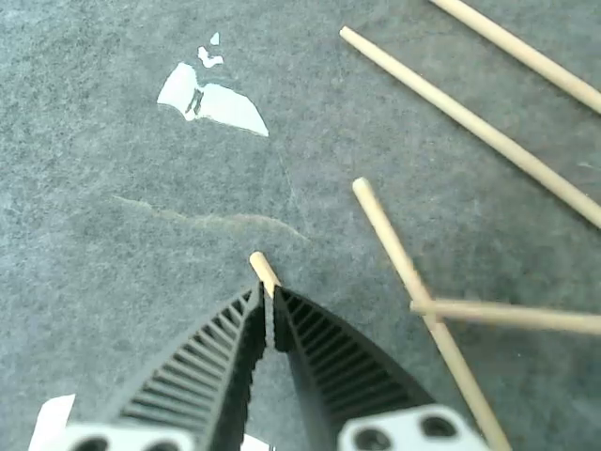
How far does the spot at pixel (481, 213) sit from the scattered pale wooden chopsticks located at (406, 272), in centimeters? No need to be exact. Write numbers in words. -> Three centimetres
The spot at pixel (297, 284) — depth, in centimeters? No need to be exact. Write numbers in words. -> Fifteen centimetres
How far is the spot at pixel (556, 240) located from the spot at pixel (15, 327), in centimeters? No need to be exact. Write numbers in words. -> Twenty centimetres
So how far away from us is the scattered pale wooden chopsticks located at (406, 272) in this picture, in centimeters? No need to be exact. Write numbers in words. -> Fifteen centimetres
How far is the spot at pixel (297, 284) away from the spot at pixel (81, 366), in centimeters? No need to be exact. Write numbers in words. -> Eight centimetres
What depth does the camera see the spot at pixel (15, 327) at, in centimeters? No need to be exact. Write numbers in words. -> Sixteen centimetres
